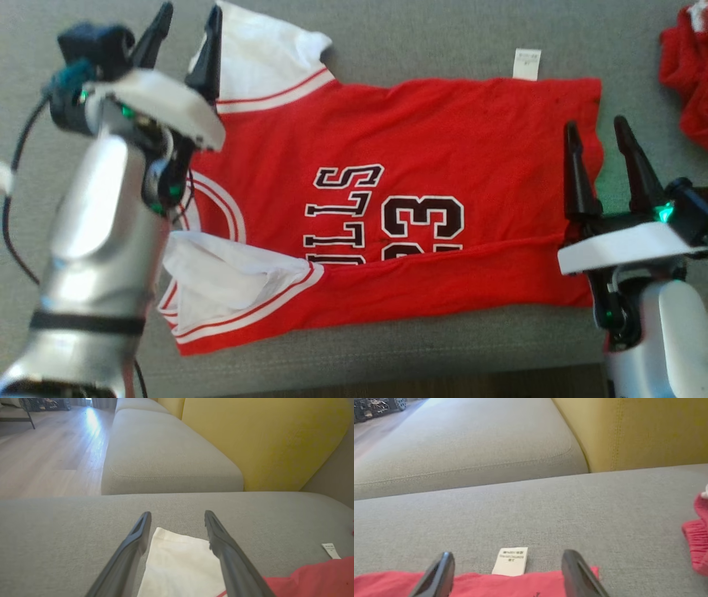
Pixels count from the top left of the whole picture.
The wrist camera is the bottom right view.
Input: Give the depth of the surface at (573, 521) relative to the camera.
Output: 27.6 cm
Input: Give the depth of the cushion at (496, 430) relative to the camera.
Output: 66.6 cm
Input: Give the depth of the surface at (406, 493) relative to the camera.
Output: 56.1 cm
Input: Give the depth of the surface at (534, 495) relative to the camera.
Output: 34.3 cm
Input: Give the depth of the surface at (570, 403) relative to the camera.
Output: 77.2 cm
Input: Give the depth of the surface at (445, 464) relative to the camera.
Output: 57.0 cm
